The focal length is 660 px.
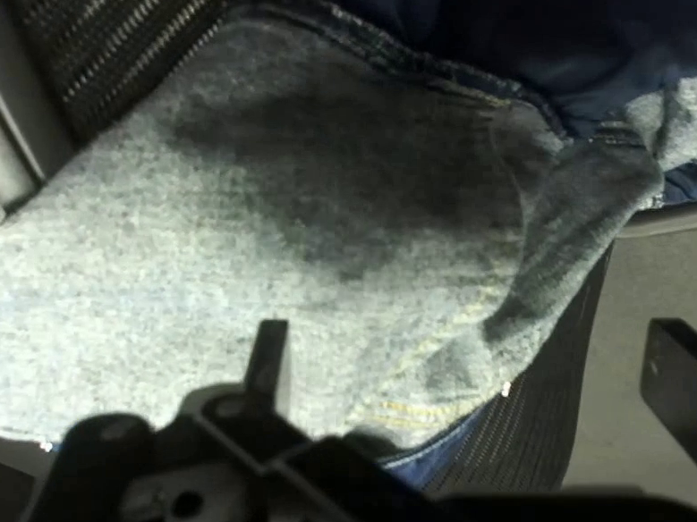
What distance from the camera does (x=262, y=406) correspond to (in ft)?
0.38

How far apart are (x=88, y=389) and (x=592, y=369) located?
6.556 feet

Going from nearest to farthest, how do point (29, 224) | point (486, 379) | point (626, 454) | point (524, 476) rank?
point (29, 224) → point (486, 379) → point (524, 476) → point (626, 454)

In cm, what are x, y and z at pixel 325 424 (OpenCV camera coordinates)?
(-0.7, 5.2, 20.8)

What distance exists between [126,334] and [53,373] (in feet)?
0.11

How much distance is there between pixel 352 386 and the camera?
0.655 feet

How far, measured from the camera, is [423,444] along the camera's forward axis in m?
0.26

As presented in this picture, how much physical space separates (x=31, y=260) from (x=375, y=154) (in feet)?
0.33

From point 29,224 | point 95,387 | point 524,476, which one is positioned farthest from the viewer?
point 524,476

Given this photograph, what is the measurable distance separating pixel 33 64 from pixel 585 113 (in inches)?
7.24

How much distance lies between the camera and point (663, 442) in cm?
227.7

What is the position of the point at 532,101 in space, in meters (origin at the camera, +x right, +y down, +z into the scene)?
(0.064, -0.056, 0.230)

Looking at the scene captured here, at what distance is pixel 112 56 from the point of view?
17.6 centimetres

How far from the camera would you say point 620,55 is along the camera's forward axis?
232 millimetres

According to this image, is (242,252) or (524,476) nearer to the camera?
(242,252)

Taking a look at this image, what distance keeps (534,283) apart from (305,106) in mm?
116

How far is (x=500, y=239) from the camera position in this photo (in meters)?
0.19

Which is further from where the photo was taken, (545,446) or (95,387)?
(545,446)

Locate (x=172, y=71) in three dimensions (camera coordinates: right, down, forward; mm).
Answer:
(-52, -56, 192)

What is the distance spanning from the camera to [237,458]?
4.06 inches

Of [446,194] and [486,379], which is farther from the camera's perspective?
[486,379]

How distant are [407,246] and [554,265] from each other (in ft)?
0.31

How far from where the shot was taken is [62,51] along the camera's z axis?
0.17 metres
